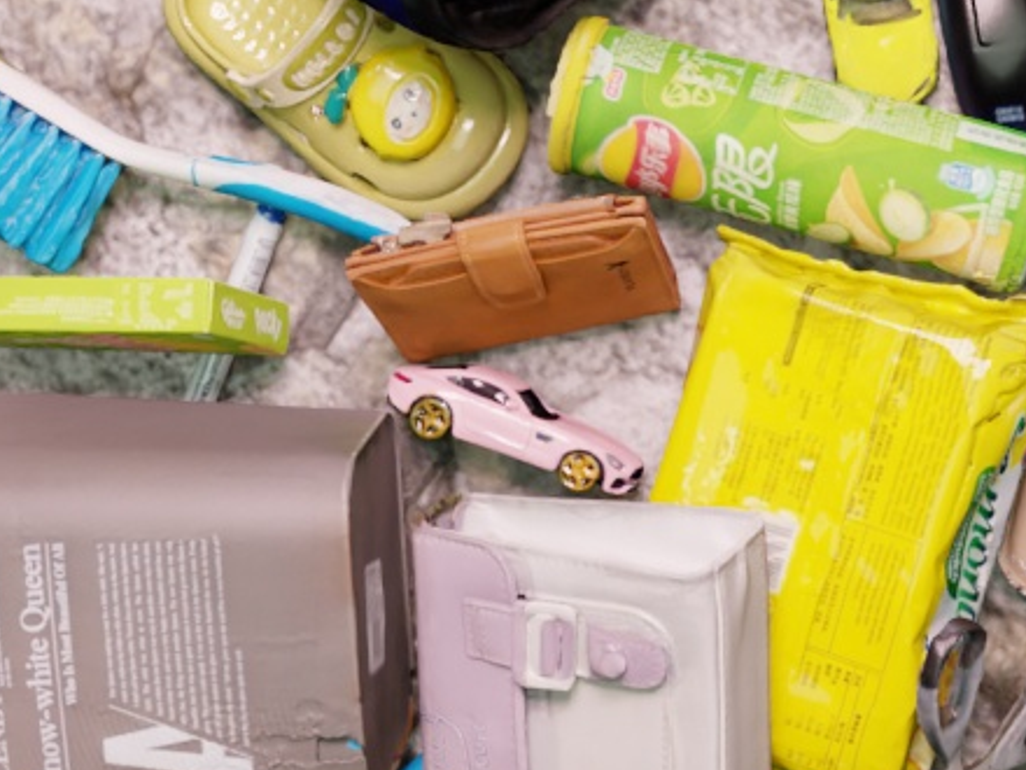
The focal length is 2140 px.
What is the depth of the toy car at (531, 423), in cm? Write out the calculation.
Edge pixels: (388, 383), (648, 476)
True size ~ 12.4 cm
Size in the image = sqrt((648 - 388)**2 + (476 - 383)**2) = 276 px
Distance from the camera = focal length * true size / size in the image = 2140 * 12.4 / 276 = 96.1 cm
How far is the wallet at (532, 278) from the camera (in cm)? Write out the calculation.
Edge pixels: (365, 305), (663, 244)
True size ~ 13.3 cm
Size in the image = sqrt((663 - 365)**2 + (305 - 244)**2) = 304 px
Distance from the camera = focal length * true size / size in the image = 2140 * 13.3 / 304 = 93.6 cm
